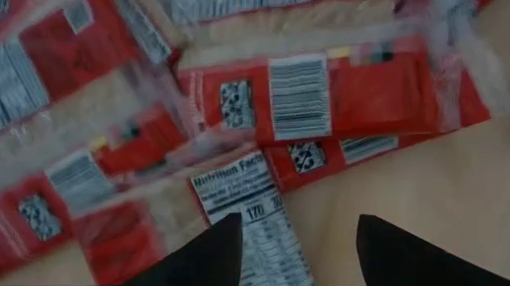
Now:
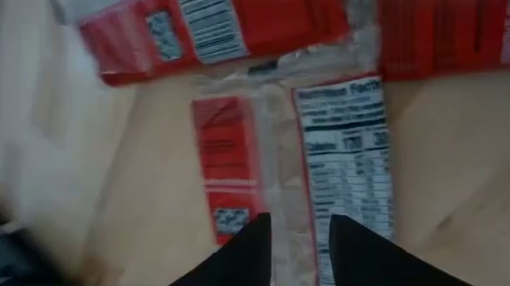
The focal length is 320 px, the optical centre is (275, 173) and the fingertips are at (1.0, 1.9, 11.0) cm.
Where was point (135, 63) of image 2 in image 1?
[11, 252]
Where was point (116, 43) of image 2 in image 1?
out of view
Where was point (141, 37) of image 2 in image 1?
[12, 226]
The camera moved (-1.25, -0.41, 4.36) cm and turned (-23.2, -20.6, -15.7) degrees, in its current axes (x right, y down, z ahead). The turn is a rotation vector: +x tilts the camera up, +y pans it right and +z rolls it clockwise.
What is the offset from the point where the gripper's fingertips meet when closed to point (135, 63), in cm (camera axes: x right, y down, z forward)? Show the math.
Same point in image 1: (11, 252)
Lens distortion: too large to triangulate
Depth ~ 18.3 cm
Right of the camera = (x - centre x) * depth / focal length = (135 - 275) * 18.3 / 320 = -8.0 cm
Down from the camera = (y - centre y) * depth / focal length = (63 - 173) * 18.3 / 320 = -6.3 cm
Offset = (right, down, depth) - fingertips = (-8.0, -6.3, 18.3) - (1.0, 1.9, 11.0) = (-9.0, -8.2, 7.3) cm
Would closing now pinch that exact spot? no
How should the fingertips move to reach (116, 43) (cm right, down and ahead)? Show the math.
Same point in image 1: out of view, so can't triangulate
Depth ~ 18.0 cm
Right of the camera = (x - centre x) * depth / focal length = (116 - 275) * 18.0 / 320 = -8.9 cm
Down from the camera = (y - centre y) * depth / focal length = (43 - 173) * 18.0 / 320 = -7.3 cm
Offset = (right, down, depth) - fingertips = (-8.9, -7.3, 18.0) - (1.0, 1.9, 11.0) = (-9.9, -9.2, 7.0) cm
Would closing now pinch that exact spot? no
